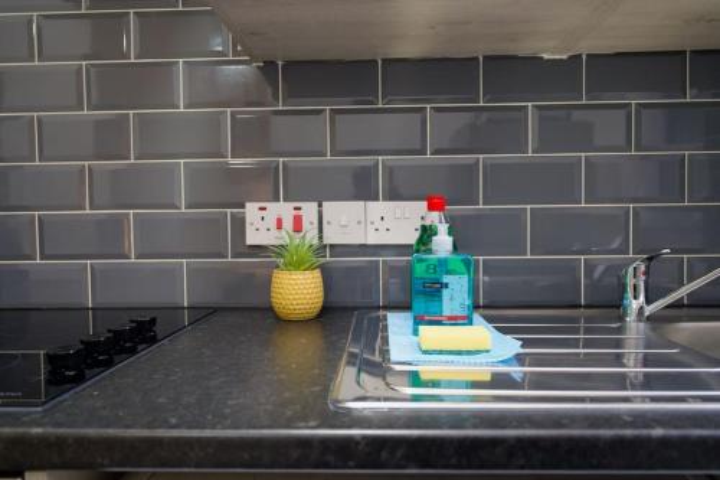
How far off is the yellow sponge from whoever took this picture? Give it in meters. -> 1.04
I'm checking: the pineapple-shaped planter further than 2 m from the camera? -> No
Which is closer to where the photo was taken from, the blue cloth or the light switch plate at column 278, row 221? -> blue cloth
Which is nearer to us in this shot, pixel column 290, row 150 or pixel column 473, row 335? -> pixel column 473, row 335
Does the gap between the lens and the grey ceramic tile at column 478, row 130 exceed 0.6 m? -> Yes
